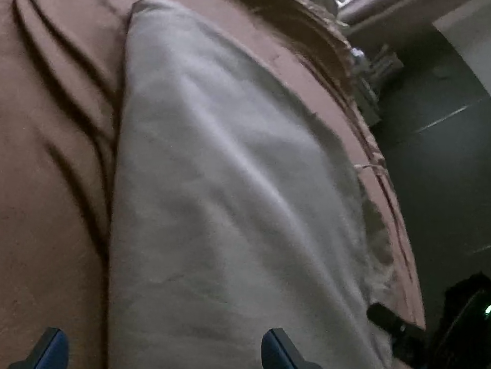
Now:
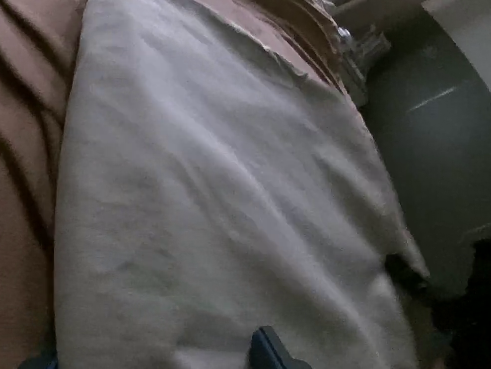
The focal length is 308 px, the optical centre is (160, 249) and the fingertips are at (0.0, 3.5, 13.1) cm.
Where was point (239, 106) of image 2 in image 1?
[264, 141]
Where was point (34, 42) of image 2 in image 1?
[82, 66]
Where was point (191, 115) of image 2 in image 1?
[227, 144]
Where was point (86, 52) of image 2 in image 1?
[134, 86]
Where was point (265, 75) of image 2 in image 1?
[285, 109]
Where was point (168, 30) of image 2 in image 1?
[204, 64]
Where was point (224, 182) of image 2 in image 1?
[258, 203]
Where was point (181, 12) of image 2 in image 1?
[214, 45]
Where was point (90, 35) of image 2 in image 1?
[136, 69]
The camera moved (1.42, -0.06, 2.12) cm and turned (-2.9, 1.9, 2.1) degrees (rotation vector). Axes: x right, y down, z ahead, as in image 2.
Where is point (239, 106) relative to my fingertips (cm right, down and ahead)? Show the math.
Match in image 1: (264, 141)
Lens distortion: too large to triangulate
Estimated depth ≈ 17.4 cm
Right of the camera ≈ 4.9 cm
Down from the camera ≈ -8.9 cm
From the fingertips = (right, down, depth) − fingertips = (4.9, -8.9, 17.4) − (0.0, 3.5, 13.1) = (4.9, -12.4, 4.3) cm
If I closed now, would that point be between the fingertips? no
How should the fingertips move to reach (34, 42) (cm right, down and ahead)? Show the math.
Match in image 1: (82, 66)
Lens distortion: too large to triangulate
Estimated depth ≈ 14.4 cm
Right of the camera ≈ -7.7 cm
Down from the camera ≈ -12.6 cm
From the fingertips = (right, down, depth) − fingertips = (-7.7, -12.6, 14.4) − (0.0, 3.5, 13.1) = (-7.7, -16.1, 1.3) cm
If I closed now, would that point be between the fingertips? no
